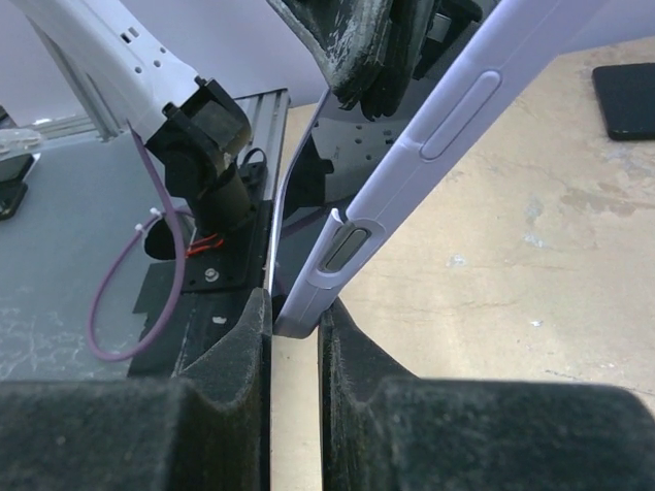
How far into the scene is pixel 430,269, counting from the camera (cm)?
About 40cm from the camera.

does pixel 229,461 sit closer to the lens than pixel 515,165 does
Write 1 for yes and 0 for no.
1

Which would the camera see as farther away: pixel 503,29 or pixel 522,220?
The more distant is pixel 522,220.

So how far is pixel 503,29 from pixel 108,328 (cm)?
Estimated: 44cm.

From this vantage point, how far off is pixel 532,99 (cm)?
I'd estimate 55cm.

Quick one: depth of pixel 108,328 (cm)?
42cm, roughly.

